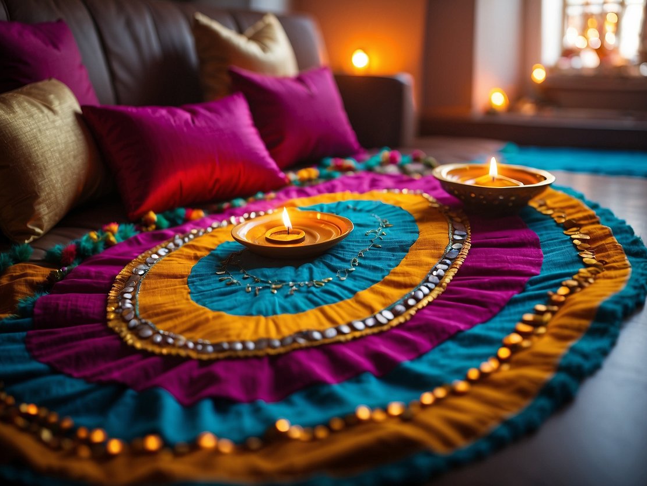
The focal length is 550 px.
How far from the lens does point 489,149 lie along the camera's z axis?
7.07 ft

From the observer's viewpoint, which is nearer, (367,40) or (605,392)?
(605,392)

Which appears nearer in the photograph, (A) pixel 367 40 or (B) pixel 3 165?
(B) pixel 3 165

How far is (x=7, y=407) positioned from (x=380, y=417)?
448 millimetres

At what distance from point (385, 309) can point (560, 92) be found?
2.74 m

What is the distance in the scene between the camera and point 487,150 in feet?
7.02

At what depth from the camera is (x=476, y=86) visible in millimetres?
2869

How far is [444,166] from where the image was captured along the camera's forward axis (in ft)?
4.46

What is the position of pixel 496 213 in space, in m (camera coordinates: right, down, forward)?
(0.38, -0.06, 1.18)

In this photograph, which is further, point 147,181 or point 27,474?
point 147,181

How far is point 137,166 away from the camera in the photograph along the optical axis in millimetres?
1300

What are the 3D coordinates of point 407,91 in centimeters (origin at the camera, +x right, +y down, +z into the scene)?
(33, -59, 214)

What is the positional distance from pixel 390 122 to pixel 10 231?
55.8 inches

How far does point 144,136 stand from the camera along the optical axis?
131cm

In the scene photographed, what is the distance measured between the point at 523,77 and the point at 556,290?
8.87 ft

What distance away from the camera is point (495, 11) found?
2.86 meters

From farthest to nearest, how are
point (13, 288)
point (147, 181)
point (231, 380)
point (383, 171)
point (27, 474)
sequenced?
point (383, 171) → point (147, 181) → point (13, 288) → point (231, 380) → point (27, 474)

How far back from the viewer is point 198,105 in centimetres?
147

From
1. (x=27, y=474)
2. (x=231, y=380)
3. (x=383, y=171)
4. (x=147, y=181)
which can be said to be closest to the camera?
(x=27, y=474)

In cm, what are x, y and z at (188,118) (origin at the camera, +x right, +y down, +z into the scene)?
(-34, -32, 140)

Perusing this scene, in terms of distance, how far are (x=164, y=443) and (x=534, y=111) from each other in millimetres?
2891

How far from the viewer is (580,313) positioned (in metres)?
0.76

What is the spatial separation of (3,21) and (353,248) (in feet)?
3.26
